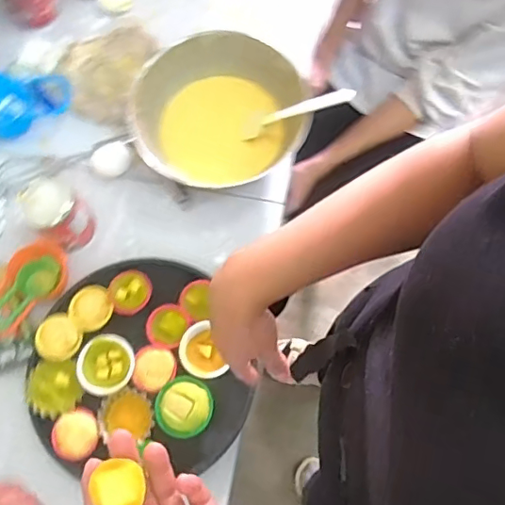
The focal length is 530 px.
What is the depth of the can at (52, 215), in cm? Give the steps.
Opposite edges: (27, 186), (88, 243)
Actual size ≈ 11.3 cm
Apparent size = √((88 − 27)² + (243 − 186)²) = 83 px
Distance from the camera = focal length × actual size ÷ apparent size = 530 × 11.3 ÷ 83 = 72.2 cm
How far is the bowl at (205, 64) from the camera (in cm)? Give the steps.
Opposite edges: (126, 118), (310, 118)
Actual size ≈ 25.6 cm
Apparent size = 310 − 126 = 184 px
Distance from the camera = focal length × actual size ÷ apparent size = 530 × 25.6 ÷ 184 = 73.7 cm
